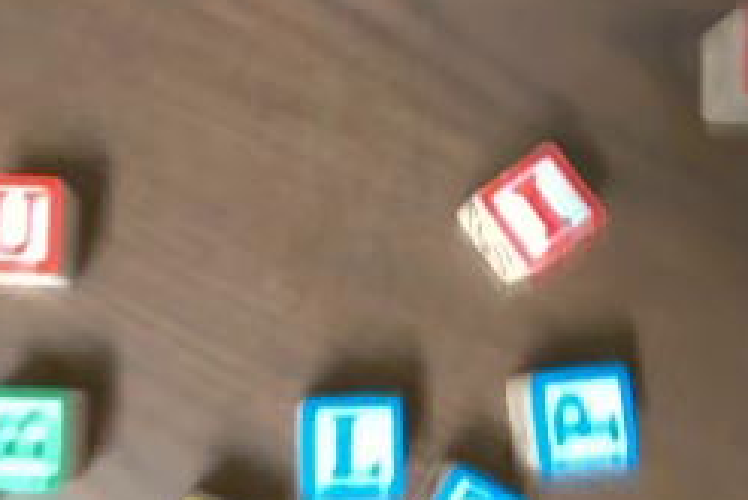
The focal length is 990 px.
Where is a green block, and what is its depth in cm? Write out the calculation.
Pixel: (25, 419)
Opposite edges: (24, 389), (24, 492)
Size in the image = 492 − 389 = 103 px
Actual size ≈ 3.1 cm
Depth = focal length × actual size / size in the image = 990 × 3.1 / 103 = 29.8 cm
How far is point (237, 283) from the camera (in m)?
0.325
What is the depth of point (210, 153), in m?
0.326
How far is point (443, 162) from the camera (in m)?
0.326
